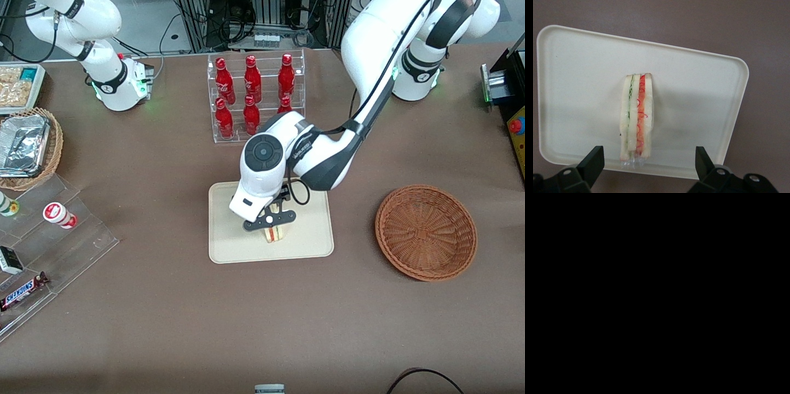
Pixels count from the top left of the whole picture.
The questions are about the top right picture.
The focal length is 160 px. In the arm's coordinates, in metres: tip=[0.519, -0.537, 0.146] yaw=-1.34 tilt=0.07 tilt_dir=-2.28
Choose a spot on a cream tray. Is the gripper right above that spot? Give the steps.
Cream tray: at (693, 92)
Spot straight below the gripper: (652, 120)
Error right in the image: about 0.080 m
Error up in the image: about 0.030 m
Image right, in the arm's axes = (cos(yaw), sin(yaw)) = (cos(-1.34), sin(-1.34)) = (0.229, -0.973)
Image up, in the arm's axes = (-sin(yaw), cos(yaw)) = (0.973, 0.229)
Move = error right * image right + error up * image up = 0.080 * (0.229, -0.973) + 0.030 * (0.973, 0.229) = (0.048, -0.071) m
Target = tip + move = (0.519, -0.537) + (0.048, -0.071) = (0.567, -0.608) m
Distance to move = sqrt(0.048^2 + (-0.071)^2) = 0.086 m
Lined up (within 0.02 m)? 0.086 >= 0.02, so no
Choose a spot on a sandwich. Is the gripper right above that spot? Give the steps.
Sandwich: at (636, 116)
Spot straight below the gripper: (652, 120)
Error right in the image: about -0.024 m
Error up in the image: about 0.006 m
Image right, in the arm's axes = (cos(yaw), sin(yaw)) = (cos(-1.34), sin(-1.34)) = (0.229, -0.973)
Image up, in the arm's axes = (-sin(yaw), cos(yaw)) = (0.973, 0.229)
Move = error right * image right + error up * image up = -0.024 * (0.229, -0.973) + 0.006 * (0.973, 0.229) = (0.000, 0.025) m
Target = tip + move = (0.519, -0.537) + (0.000, 0.025) = (0.519, -0.512) m
Distance to move = sqrt(0.000^2 + 0.025^2) = 0.025 m
Lined up (within 0.02 m)? 0.025 >= 0.02, so no
